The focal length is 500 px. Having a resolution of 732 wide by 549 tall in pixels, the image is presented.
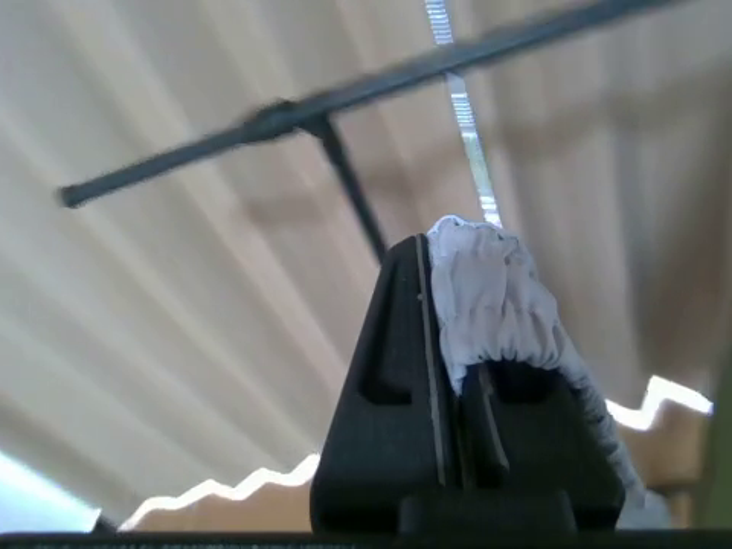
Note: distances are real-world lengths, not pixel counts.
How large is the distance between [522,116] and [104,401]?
3.659ft

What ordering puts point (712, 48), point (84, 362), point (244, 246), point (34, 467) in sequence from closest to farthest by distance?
point (712, 48) → point (244, 246) → point (84, 362) → point (34, 467)

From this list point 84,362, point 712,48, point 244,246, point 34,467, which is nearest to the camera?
point 712,48

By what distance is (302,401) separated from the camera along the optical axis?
45.52 inches

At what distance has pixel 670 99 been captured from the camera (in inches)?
25.42

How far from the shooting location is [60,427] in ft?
4.258

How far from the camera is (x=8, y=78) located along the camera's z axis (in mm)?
674

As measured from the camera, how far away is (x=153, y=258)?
879 mm

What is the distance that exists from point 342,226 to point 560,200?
0.339 metres

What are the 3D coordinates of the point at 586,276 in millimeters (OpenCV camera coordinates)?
(385, 4, 847)

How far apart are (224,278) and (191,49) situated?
396 mm

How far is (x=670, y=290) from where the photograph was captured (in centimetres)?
87.7

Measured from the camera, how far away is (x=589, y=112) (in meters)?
0.647

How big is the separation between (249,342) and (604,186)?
713mm

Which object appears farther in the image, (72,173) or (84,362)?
(84,362)

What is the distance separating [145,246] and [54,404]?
0.630 m

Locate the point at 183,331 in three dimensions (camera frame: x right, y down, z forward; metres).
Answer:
(-0.359, 0.113, 1.007)

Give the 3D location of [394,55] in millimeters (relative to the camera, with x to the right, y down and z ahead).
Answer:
(36, -273, 619)

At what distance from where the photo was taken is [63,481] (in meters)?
1.517

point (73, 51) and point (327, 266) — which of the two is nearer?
point (73, 51)

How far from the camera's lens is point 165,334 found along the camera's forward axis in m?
1.018

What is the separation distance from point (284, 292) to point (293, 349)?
0.551 feet

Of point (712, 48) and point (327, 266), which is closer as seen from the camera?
point (712, 48)
